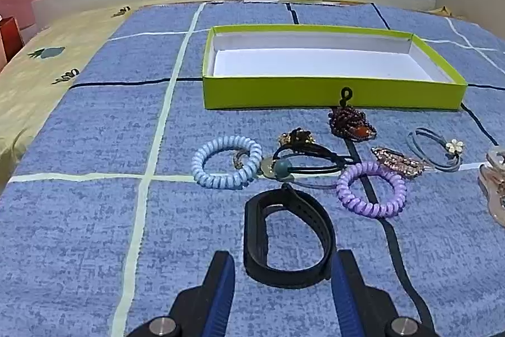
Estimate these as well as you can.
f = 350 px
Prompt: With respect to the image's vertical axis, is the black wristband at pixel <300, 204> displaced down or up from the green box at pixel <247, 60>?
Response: down

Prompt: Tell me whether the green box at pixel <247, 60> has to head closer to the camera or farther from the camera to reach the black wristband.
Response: closer

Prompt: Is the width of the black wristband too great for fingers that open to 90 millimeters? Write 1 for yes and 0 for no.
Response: 0

